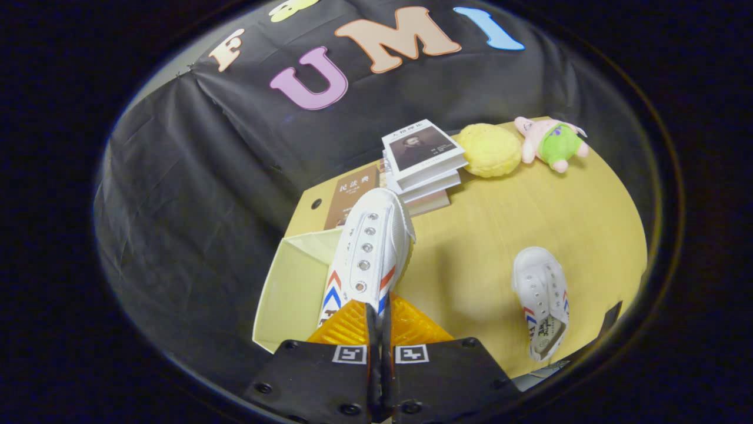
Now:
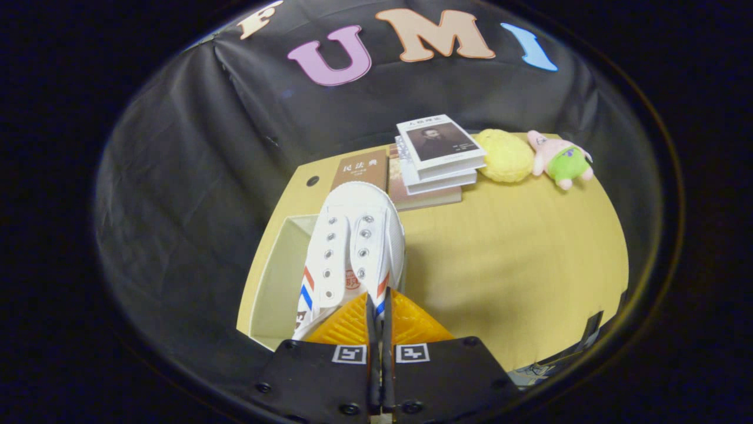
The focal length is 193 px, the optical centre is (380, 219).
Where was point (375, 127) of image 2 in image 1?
[367, 144]
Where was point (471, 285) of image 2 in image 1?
[466, 289]
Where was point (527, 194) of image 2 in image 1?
[521, 184]
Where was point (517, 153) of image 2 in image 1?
[500, 144]
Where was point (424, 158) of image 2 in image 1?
[403, 167]
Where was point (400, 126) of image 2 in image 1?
[384, 139]
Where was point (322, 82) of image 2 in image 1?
[308, 107]
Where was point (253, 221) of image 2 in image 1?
[268, 245]
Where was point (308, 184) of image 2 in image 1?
[313, 206]
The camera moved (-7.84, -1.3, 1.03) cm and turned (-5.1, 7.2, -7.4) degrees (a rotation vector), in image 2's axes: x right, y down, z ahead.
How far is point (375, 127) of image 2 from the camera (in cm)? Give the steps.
Match in image 1: (367, 144)
Lens distortion: too large to triangulate
Depth ≈ 73.8 cm
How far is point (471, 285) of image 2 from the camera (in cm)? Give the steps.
Match in image 1: (466, 289)
Lens distortion: too large to triangulate
Depth ≈ 32.4 cm
